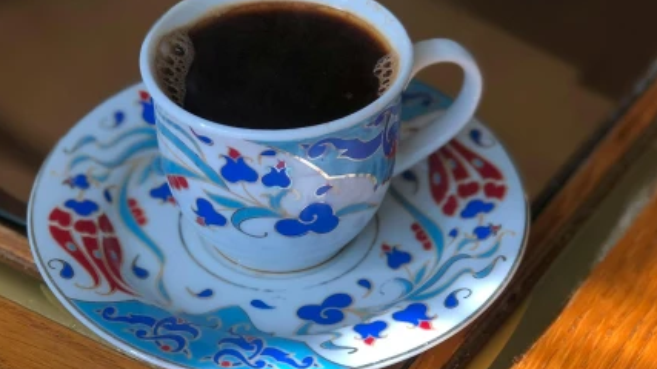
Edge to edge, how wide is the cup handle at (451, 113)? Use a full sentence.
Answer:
Side to side, the width of the cup handle at (451, 113) is about 0.7 inches.
